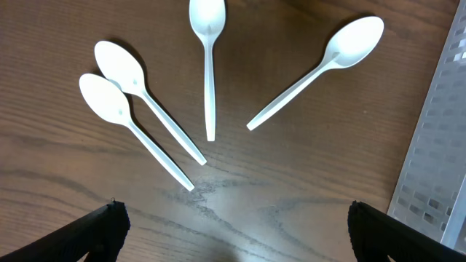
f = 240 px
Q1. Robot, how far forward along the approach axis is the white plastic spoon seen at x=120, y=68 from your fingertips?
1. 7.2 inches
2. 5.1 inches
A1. 1.

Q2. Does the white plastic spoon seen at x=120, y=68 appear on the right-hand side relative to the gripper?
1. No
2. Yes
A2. 1.

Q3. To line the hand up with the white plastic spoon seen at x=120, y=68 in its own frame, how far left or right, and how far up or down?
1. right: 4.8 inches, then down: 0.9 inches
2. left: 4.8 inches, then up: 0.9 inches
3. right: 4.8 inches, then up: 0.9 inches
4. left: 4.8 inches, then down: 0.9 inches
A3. 2.

